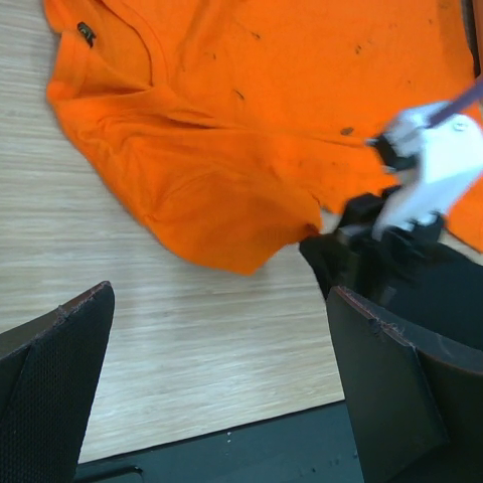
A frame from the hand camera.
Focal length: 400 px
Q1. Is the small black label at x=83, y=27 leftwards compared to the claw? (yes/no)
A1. yes

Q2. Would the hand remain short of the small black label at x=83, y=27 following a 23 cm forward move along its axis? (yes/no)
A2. yes

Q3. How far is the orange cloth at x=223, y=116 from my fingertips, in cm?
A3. 29.8

